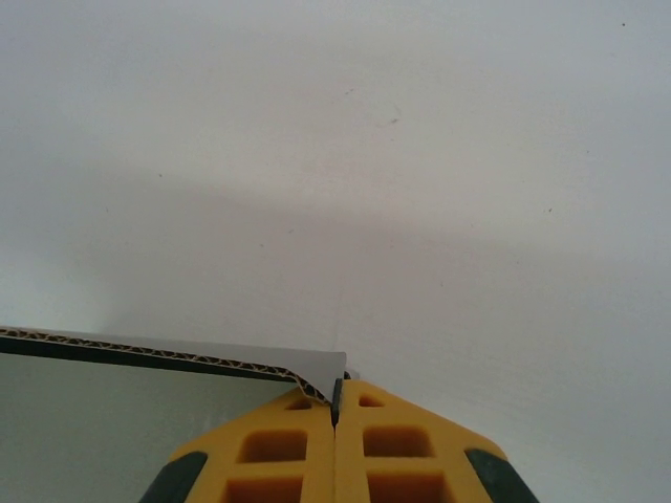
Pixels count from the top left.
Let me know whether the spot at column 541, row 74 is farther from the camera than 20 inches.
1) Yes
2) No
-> 2)
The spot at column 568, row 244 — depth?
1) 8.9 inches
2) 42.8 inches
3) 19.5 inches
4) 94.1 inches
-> 1)
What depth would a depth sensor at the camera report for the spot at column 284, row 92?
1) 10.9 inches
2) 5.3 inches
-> 1)
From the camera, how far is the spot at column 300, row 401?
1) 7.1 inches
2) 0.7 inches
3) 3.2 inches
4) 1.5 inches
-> 3)
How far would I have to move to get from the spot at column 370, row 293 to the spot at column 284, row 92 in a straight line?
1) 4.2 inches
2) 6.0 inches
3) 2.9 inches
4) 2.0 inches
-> 2)
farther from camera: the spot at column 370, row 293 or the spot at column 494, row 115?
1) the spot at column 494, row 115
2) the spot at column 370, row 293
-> 1)
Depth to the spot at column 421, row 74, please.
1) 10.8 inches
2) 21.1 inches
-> 1)
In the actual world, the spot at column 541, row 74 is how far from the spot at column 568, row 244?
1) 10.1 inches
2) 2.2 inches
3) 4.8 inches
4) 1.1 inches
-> 3)
